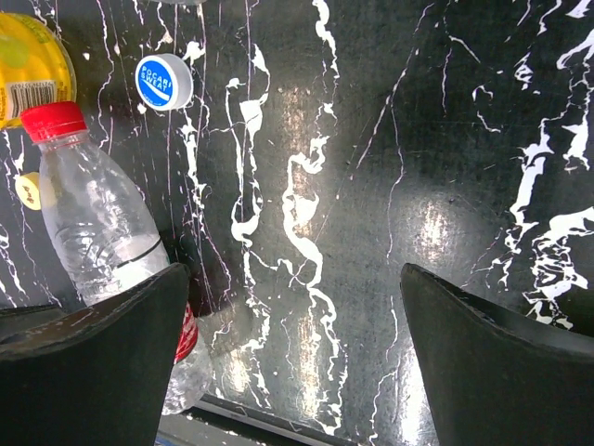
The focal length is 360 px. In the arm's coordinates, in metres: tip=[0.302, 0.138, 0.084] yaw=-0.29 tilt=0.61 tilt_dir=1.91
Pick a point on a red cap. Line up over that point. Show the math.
Red cap: at (54, 120)
Going straight down, the gripper lands at: (345, 215)
Error right in the image ≈ -0.152 m
Error up in the image ≈ 0.055 m
Image right, in the arm's axes = (cos(yaw), sin(yaw)) = (cos(-0.29), sin(-0.29)) = (0.958, -0.286)
Image up, in the arm's axes = (-sin(yaw), cos(yaw)) = (0.286, 0.958)
Move = error right × image right + error up × image up = -0.152 × (0.958, -0.286) + 0.055 × (0.286, 0.958) = (-0.130, 0.096) m
Target = tip + move = (0.302, 0.138) + (-0.130, 0.096) = (0.172, 0.234) m
Distance to move = √((-0.130)² + 0.096²) = 0.162 m
Lined up before the move (within 0.02 m)? 0.162 ≥ 0.02, so no
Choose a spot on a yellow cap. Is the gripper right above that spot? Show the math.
Yellow cap: at (25, 183)
Going straight down, the gripper lands at: (345, 215)
Error right in the image ≈ -0.262 m
Error up in the image ≈ -0.001 m
Image right, in the arm's axes = (cos(yaw), sin(yaw)) = (cos(-0.29), sin(-0.29)) = (0.958, -0.286)
Image up, in the arm's axes = (-sin(yaw), cos(yaw)) = (0.286, 0.958)
Move = error right × image right + error up × image up = -0.262 × (0.958, -0.286) + (-0.001) × (0.286, 0.958) = (-0.251, 0.074) m
Target = tip + move = (0.302, 0.138) + (-0.251, 0.074) = (0.051, 0.212) m
Distance to move = √((-0.251)² + 0.074²) = 0.262 m
Lined up (within 0.02 m)? 0.262 ≥ 0.02, so no
